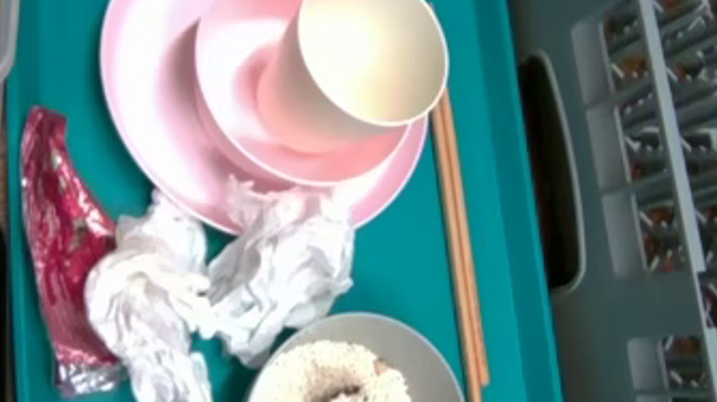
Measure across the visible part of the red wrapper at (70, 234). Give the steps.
True size ≈ 13.0 cm
Edge pixels: (60, 114), (85, 390)
Size in pixels = √((85 - 60)² + (390 - 114)²) = 277 px
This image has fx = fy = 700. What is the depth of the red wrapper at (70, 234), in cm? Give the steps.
Depth = focal length · true size / size in pixels = 700 · 13.0 / 277 = 32.9 cm
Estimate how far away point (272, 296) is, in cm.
32.1
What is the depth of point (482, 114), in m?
0.45
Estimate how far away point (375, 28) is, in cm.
32.4
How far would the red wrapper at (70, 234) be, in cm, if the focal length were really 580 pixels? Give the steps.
Depth = focal length · true size / size in pixels = 580 · 13.0 / 277 = 27.2 cm
